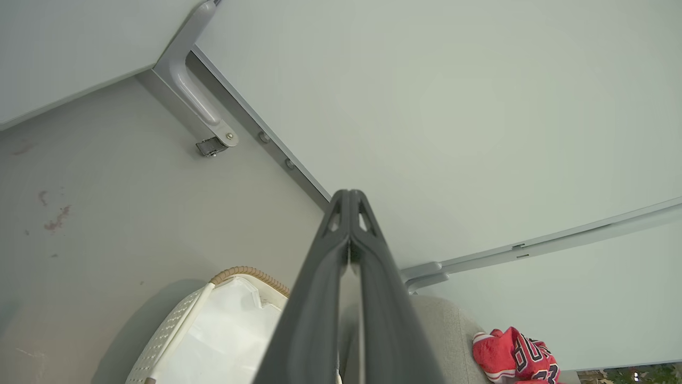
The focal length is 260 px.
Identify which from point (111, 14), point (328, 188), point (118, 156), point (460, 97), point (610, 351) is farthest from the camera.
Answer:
point (610, 351)

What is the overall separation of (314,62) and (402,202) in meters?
0.44

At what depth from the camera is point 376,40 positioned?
508 mm

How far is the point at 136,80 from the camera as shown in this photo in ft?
1.70

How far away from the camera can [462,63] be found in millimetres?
506

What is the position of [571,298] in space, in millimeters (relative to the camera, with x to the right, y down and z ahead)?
(818, 414, 883)

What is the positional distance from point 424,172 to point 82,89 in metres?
0.69

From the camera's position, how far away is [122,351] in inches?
13.85

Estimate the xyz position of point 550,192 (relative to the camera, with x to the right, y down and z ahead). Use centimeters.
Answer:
(53.6, 2.6, 65.0)

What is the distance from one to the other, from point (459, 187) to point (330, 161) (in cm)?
35.2

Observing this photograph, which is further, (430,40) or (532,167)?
(532,167)

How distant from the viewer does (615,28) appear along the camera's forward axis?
16.31 inches

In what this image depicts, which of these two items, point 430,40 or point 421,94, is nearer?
point 430,40

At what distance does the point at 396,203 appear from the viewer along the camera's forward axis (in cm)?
76.1

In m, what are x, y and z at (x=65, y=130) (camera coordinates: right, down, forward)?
(-0.454, -0.086, 0.395)

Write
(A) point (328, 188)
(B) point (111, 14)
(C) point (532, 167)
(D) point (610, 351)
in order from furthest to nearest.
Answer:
1. (D) point (610, 351)
2. (A) point (328, 188)
3. (C) point (532, 167)
4. (B) point (111, 14)

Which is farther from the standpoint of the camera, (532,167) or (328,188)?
(328,188)

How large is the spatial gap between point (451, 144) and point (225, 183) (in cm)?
54.5

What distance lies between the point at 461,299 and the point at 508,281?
0.19 m

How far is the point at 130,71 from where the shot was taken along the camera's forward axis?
0.42 meters

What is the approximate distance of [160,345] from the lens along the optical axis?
30.3cm

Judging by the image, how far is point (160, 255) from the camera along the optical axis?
1.448 ft

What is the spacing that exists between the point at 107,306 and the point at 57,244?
114mm
